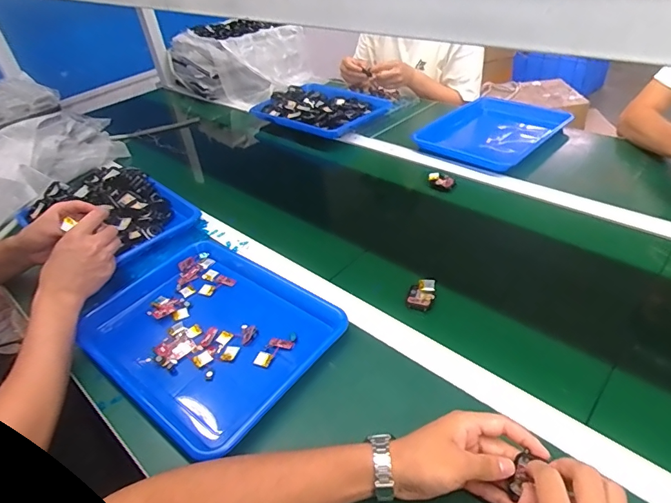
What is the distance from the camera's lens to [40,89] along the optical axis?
0.96 metres

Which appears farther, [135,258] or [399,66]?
[399,66]

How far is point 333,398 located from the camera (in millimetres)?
524

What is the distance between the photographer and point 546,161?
0.93 m

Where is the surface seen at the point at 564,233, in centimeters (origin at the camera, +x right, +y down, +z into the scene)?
(39.7, -3.2, 75.7)

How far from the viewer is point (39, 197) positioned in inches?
33.88

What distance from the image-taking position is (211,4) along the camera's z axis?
1.730ft

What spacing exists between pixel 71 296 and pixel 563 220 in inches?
30.99

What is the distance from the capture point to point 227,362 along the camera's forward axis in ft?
1.84

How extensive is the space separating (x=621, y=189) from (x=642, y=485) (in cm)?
59.6

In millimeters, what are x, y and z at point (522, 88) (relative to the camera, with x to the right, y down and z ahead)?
(971, -847, 2264)

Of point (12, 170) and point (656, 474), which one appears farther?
point (12, 170)

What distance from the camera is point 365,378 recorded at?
0.54m

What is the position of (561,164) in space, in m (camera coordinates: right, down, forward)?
(0.468, -0.181, 0.905)

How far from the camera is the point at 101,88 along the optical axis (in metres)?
1.89

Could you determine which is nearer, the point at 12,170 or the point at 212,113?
the point at 12,170

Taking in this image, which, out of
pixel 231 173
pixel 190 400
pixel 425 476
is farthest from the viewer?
pixel 231 173

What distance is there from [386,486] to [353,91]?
1.06 m

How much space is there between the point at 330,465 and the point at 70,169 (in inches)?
36.08

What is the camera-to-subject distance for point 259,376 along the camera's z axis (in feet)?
1.80

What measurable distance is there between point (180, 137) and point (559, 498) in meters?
1.15

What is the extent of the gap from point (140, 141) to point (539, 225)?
37.89 inches

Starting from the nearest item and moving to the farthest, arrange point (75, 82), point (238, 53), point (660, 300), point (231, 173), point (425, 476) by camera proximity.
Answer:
1. point (425, 476)
2. point (660, 300)
3. point (238, 53)
4. point (231, 173)
5. point (75, 82)
